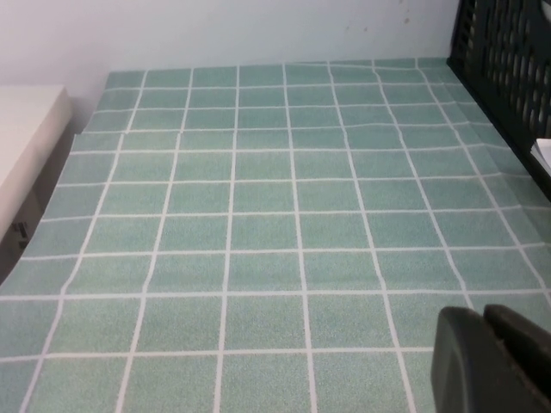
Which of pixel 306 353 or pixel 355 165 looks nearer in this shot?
pixel 306 353

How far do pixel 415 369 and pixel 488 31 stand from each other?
0.36 meters

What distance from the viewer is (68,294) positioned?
333 millimetres

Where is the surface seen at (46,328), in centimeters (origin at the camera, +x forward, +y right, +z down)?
(31.3, -13.6, 6.8)

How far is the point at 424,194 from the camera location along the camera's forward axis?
41.3 centimetres

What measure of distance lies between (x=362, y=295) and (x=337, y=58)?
0.36 meters

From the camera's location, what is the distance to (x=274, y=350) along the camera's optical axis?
0.30m

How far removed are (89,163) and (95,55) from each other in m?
0.19

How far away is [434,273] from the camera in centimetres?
34.5

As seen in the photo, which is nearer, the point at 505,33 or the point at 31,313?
the point at 31,313

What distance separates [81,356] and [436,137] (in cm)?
34.9

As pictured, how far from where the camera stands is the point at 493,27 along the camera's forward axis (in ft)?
1.62

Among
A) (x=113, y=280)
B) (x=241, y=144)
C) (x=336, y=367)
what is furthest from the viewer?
(x=241, y=144)

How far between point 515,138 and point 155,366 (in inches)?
13.98

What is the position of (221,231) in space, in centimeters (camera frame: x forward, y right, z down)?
(37.9, -4.0, 1.3)

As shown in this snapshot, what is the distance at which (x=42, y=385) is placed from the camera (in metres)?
0.28

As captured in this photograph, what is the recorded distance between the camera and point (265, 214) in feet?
1.29

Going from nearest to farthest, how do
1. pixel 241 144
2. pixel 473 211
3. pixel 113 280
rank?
pixel 113 280 < pixel 473 211 < pixel 241 144

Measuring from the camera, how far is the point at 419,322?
313 millimetres

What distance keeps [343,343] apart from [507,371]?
22.2 centimetres

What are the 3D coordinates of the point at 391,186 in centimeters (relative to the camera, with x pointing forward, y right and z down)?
(42.2, 9.2, -2.2)

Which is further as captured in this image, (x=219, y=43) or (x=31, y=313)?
(x=219, y=43)

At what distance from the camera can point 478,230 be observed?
0.38 m
